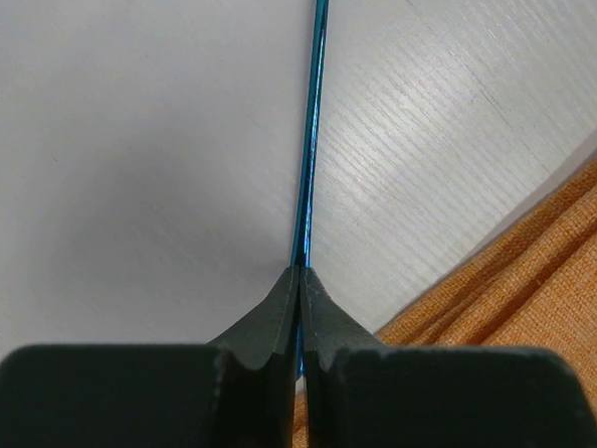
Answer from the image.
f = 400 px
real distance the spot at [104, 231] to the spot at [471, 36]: 0.153 metres
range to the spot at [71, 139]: 0.142 metres
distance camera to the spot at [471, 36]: 0.139 metres
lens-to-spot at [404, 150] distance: 0.147 metres
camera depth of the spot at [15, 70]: 0.137 metres
